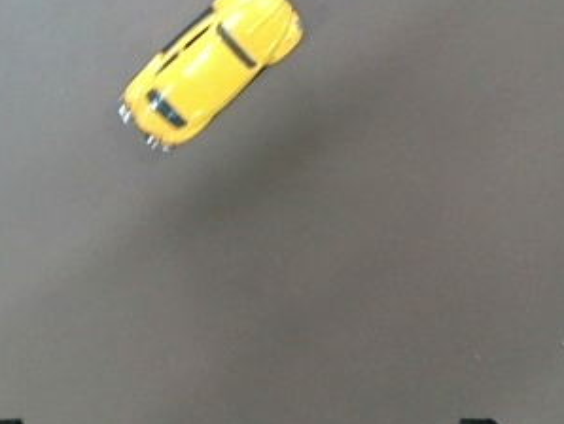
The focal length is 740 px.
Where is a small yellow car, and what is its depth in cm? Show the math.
Position in the image: (248, 31)
Endpoints: (181, 32), (236, 95)
Apparent size = √((236 - 181)² + (95 - 32)²) = 84 px
True size ≈ 4.6 cm
Distance from the camera = focal length × true size / apparent size = 740 × 4.6 / 84 = 40.5 cm
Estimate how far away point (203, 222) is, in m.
0.437
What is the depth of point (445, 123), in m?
0.445
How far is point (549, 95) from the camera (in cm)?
45.1
